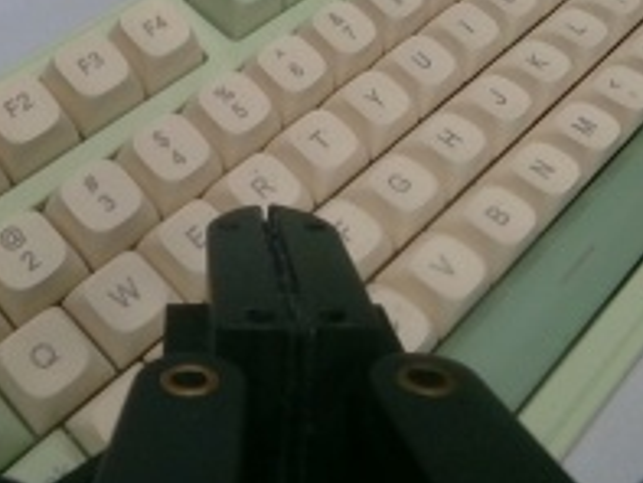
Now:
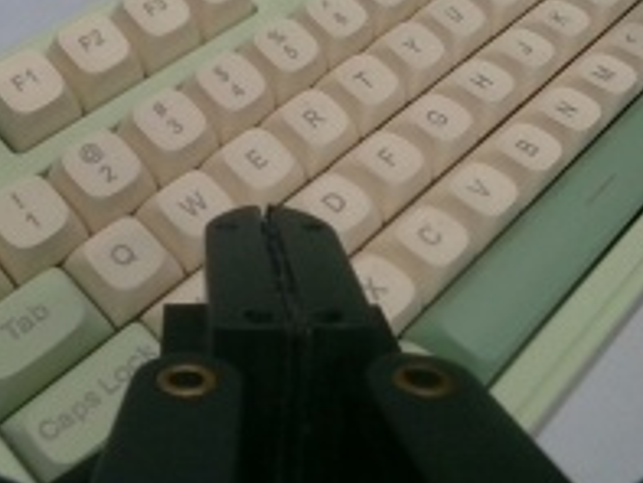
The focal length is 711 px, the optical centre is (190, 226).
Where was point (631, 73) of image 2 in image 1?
[614, 125]
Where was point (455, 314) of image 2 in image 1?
hidden
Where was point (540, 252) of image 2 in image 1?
[508, 340]
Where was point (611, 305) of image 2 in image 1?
[588, 396]
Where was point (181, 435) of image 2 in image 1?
on the gripper
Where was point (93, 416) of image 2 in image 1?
out of view
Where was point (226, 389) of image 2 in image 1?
on the gripper
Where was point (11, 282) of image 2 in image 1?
out of view
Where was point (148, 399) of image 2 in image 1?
on the gripper
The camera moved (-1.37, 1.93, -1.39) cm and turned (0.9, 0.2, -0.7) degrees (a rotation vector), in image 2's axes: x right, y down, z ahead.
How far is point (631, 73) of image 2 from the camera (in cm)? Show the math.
Match in image 1: (614, 125)
Lens distortion: small
Without the rotation = (614, 125) rotated by (-0.9, -0.2, 0.7) degrees = (611, 142)
Parallax in y = 142 - 73 = 69 px
Pixels from centre = 142 - 226 = -84 px
Depth = (focal length * move down - pixels from centre * move ahead) / parallax = (711 * 1.93 - (-84) * (-1.39)) / 69 = (1372.23 - 116.76) / 69 = 1255.47 / 69 = 18.2 cm
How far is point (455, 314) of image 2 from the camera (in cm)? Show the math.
Match in image 1: hidden, so can't triangulate
Estimated depth: about 14.1 cm
